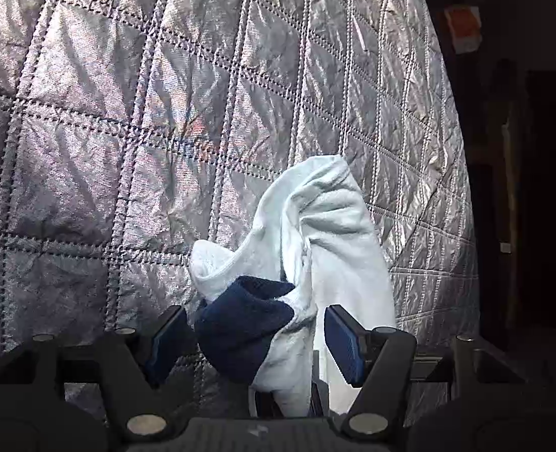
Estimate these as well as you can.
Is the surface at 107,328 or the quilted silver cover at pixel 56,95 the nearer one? quilted silver cover at pixel 56,95
